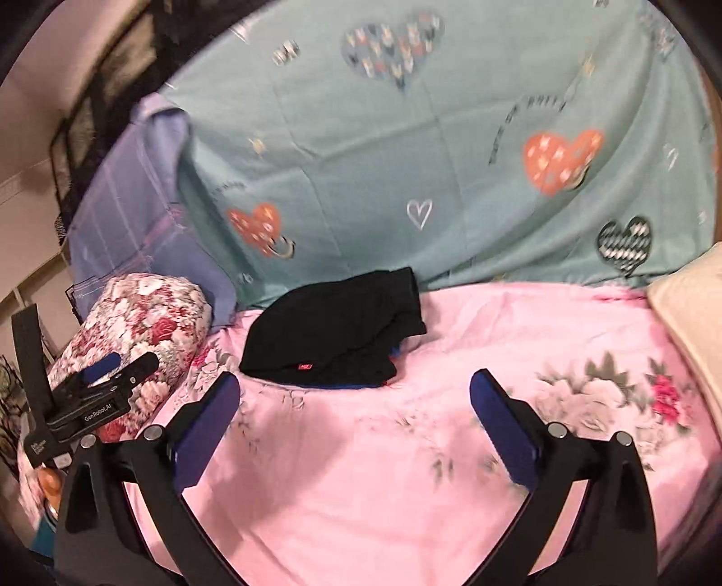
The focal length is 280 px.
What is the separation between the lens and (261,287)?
698 mm

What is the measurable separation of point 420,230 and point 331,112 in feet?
0.854

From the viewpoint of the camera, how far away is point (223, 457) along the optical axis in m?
0.328

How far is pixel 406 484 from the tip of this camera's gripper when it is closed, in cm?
21.6

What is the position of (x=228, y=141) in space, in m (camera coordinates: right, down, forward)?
(-0.270, -0.320, 0.471)

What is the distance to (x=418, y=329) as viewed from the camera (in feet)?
1.192

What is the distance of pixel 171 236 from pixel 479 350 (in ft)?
2.622

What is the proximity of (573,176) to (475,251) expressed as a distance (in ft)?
0.738

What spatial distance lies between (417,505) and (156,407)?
0.555m

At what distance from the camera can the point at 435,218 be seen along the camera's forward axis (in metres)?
0.444

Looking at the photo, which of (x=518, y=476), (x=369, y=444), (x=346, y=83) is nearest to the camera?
(x=518, y=476)

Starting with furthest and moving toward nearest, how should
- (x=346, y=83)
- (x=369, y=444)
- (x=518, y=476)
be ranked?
(x=346, y=83) → (x=369, y=444) → (x=518, y=476)

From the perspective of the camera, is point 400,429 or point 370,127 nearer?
point 400,429

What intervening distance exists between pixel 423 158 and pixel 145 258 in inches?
34.84

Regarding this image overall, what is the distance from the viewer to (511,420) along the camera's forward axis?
0.074 m

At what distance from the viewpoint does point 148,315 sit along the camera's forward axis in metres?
0.512

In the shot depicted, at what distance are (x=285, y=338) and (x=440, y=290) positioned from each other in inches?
10.74

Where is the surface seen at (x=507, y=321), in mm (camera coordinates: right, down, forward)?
(224, 40, 371)

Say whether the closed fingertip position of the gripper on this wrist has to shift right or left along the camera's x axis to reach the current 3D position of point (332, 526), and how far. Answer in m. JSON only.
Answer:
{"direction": "left", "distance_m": 0.028}

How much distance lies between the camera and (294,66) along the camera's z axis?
36.0 cm

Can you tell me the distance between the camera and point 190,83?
39.0cm

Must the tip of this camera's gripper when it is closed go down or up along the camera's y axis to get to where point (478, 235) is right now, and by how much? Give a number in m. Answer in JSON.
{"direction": "up", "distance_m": 0.133}

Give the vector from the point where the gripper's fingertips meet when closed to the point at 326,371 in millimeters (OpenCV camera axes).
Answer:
(-45, 72, 251)

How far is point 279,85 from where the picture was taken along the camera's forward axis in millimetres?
387

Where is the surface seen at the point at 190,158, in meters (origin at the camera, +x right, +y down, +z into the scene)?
(-0.384, -0.311, 0.497)

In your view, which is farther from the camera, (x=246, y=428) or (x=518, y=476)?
(x=246, y=428)
